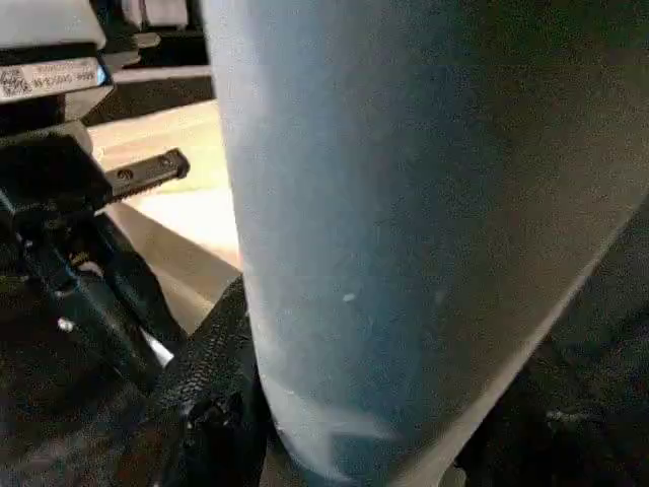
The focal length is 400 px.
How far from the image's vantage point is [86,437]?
0.504 feet

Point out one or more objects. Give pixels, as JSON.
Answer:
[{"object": "tube", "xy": [405, 204]}]

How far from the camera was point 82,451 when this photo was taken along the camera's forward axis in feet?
0.49

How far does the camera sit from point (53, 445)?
151 mm

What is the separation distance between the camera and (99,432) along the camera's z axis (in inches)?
6.13

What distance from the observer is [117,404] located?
0.17m
